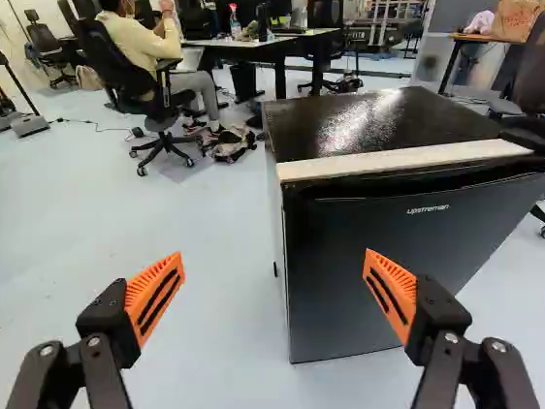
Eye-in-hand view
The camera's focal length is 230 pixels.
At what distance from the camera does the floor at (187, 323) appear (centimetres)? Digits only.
96.9
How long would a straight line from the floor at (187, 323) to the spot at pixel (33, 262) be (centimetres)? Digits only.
107.4
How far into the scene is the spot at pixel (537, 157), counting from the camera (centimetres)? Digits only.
35.4
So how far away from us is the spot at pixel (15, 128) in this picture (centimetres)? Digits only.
287.7
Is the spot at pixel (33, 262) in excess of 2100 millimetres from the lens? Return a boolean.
False
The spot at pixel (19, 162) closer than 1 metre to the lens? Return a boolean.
False
